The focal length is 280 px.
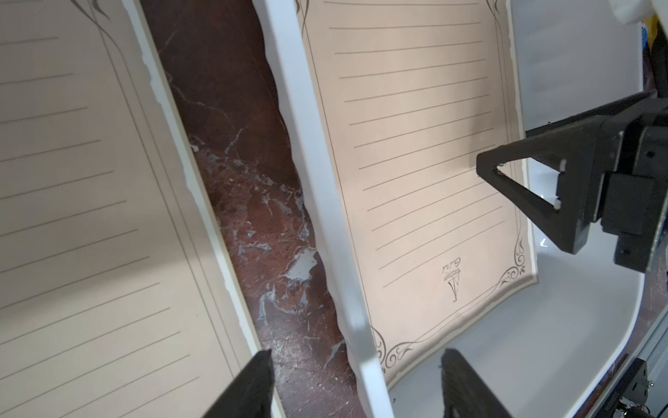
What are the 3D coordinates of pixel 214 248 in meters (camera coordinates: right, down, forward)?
(-0.058, 0.018, 0.145)

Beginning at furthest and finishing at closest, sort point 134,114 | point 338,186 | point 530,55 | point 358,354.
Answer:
1. point 530,55
2. point 338,186
3. point 134,114
4. point 358,354

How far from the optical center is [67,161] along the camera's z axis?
12.0cm

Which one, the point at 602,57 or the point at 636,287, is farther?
the point at 636,287

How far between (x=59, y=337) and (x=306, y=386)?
117 millimetres

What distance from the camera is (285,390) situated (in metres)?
0.168

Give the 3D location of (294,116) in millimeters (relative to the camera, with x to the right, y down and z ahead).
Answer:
(-11, -25, 84)

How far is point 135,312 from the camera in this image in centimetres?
13.4

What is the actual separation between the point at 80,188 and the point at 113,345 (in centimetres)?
6.4

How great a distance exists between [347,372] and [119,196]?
0.154 meters

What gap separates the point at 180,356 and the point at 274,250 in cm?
6.2

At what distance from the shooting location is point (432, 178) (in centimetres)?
19.2

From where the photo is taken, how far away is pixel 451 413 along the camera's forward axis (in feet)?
0.271

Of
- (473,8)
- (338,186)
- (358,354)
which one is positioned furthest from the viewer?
(473,8)

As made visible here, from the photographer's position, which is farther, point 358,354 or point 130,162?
point 130,162

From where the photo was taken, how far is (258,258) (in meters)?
0.155

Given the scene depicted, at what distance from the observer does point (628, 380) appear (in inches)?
14.42

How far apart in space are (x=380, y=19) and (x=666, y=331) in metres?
0.673

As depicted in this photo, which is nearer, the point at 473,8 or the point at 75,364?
the point at 75,364

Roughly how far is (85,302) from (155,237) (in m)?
0.034

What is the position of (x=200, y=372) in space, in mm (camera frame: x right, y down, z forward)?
(-64, 75, 147)

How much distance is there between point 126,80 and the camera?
4.93 inches

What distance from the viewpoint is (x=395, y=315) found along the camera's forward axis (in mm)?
188
